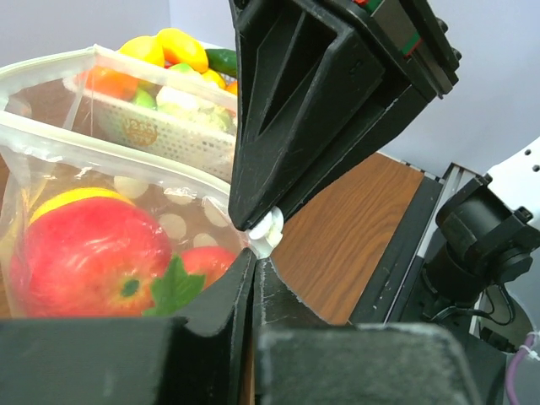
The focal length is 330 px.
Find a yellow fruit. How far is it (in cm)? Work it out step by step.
Position in the image: (180, 46)
Edges: (157, 37), (208, 63)
Size in the image = √((208 - 157)² + (63 - 37)²) = 57 px
Real size ≈ 9.2 cm
Depth = focal length × real size / size in the image = 330 × 9.2 / 57 = 53.3 cm
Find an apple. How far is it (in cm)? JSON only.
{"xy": [59, 257], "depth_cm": 14.6}
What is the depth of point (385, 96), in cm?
12.0
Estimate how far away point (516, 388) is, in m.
0.329
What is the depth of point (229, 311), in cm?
8.1
